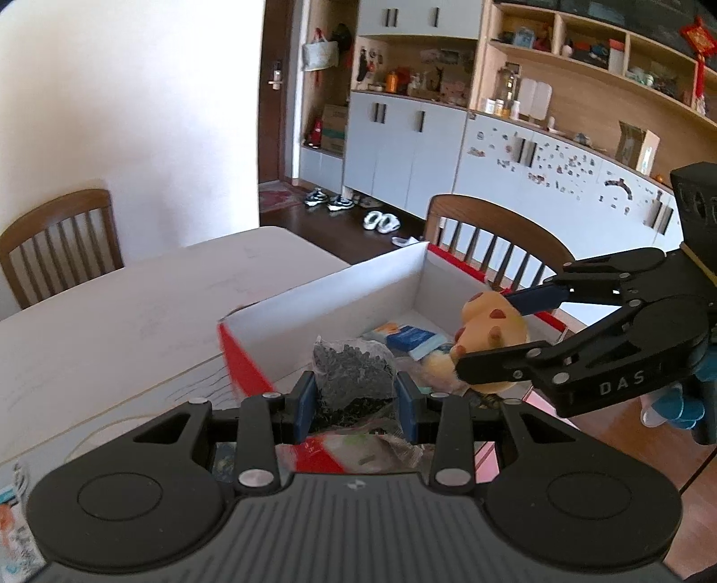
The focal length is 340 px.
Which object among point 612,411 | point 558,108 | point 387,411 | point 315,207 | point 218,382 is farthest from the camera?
point 315,207

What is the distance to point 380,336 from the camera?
0.394 meters

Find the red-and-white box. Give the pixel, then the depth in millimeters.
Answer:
(323,309), 343 millimeters

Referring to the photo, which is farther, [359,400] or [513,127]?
[513,127]

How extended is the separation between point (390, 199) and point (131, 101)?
183.5cm

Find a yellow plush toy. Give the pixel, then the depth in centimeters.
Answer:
(491, 322), 17.7 centimeters

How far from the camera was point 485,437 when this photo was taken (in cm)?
9.0

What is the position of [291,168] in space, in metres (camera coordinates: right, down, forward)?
(-0.577, -1.205, 2.902)

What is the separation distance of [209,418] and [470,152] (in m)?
1.985

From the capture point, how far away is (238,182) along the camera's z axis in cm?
120.4

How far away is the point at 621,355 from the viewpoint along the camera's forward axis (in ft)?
0.345

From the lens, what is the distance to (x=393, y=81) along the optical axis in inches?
80.33

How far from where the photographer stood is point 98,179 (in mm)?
807

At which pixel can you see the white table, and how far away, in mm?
(134, 315), 401 mm

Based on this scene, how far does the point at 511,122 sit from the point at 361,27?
1300mm

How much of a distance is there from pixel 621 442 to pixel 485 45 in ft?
6.997

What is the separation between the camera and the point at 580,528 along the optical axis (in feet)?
0.124

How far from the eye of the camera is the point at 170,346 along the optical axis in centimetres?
36.8

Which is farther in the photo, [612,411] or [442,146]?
[442,146]

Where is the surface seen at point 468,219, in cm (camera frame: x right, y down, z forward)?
(30.8, -21.7, 85.6)
